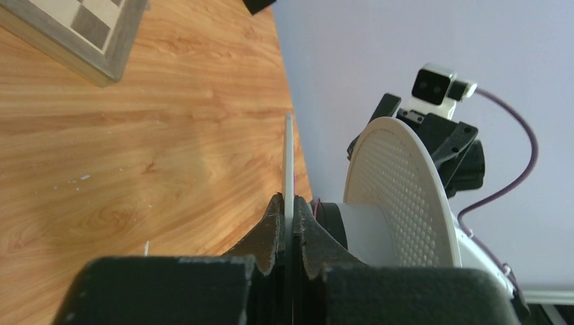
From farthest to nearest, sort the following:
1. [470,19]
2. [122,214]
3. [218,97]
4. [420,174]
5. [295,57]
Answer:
[295,57]
[470,19]
[218,97]
[122,214]
[420,174]

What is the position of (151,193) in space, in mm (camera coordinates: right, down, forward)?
(-166, 34, 344)

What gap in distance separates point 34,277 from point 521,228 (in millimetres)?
937

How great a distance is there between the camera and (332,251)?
8.0 centimetres

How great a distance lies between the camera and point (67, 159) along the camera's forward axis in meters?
0.266

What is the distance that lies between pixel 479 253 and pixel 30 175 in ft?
1.900

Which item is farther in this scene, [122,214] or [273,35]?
[273,35]

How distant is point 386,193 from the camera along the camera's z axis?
0.182 m

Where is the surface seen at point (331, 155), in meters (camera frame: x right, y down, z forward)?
(0.116, -0.029, 0.873)

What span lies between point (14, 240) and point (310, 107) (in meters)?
0.731

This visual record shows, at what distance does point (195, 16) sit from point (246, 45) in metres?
0.154

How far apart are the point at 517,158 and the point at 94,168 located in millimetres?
854

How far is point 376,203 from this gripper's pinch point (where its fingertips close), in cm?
7.4

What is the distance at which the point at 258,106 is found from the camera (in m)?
0.625

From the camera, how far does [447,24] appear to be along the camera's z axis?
2.300 feet

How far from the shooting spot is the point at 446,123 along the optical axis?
1.137ft

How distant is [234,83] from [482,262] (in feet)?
1.687

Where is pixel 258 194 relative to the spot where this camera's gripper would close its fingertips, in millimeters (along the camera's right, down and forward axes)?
(-63, 40, 421)

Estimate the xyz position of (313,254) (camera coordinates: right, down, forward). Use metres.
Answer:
(0.006, 0.023, 0.076)

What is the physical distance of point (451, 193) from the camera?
43.9cm

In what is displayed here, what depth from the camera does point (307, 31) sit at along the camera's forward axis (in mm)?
823

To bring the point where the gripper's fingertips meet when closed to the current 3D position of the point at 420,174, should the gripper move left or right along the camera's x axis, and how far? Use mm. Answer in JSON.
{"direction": "right", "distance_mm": 63}

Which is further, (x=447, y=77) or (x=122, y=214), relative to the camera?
(x=447, y=77)

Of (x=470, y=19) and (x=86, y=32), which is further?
(x=470, y=19)

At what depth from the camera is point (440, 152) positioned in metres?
0.321

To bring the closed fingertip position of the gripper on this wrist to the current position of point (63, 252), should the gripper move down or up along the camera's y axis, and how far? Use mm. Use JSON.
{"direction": "down", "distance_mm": 59}

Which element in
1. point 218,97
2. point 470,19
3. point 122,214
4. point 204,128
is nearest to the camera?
point 122,214
